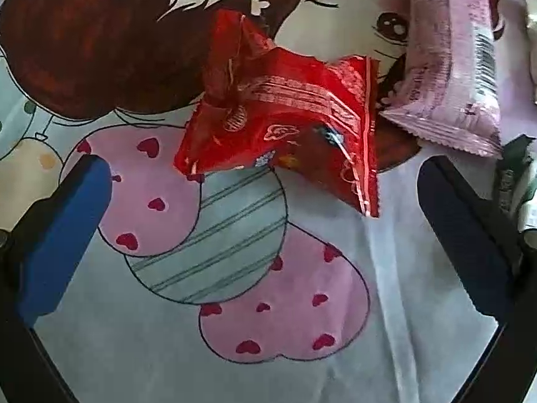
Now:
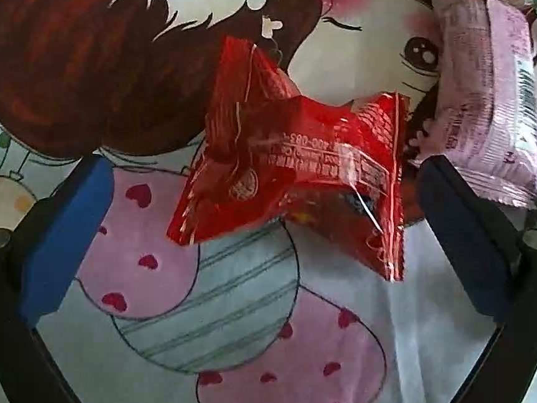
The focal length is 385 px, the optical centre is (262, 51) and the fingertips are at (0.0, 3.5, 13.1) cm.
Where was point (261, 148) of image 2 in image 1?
[251, 104]
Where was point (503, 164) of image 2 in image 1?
[465, 115]
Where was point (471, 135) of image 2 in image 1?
[431, 88]
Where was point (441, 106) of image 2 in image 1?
[407, 68]
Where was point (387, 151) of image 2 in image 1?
[358, 103]
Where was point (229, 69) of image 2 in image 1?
[223, 37]
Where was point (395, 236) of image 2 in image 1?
[369, 177]
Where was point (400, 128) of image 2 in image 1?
[372, 87]
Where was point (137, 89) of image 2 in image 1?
[145, 61]
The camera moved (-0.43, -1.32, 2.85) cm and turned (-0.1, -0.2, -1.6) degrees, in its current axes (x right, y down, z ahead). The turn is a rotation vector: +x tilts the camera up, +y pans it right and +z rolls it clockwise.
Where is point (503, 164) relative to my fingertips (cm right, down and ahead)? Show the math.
Match in image 1: (465, 115)
Lens distortion: too large to triangulate
Depth ≈ 12.6 cm
Right of the camera ≈ 9.6 cm
Down from the camera ≈ 4.4 cm
From the fingertips = (right, down, depth) − fingertips = (9.6, 4.4, 12.6) − (0.0, 3.5, 13.1) = (9.6, 0.9, -0.5) cm
Between the fingers? no
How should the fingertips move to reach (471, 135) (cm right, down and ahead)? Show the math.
Match in image 1: (431, 88)
Lens distortion: too large to triangulate
Depth ≈ 12.6 cm
Right of the camera ≈ 7.8 cm
Down from the camera ≈ 3.1 cm
From the fingertips = (right, down, depth) − fingertips = (7.8, 3.1, 12.6) − (0.0, 3.5, 13.1) = (7.8, -0.4, -0.5) cm
Between the fingers? no
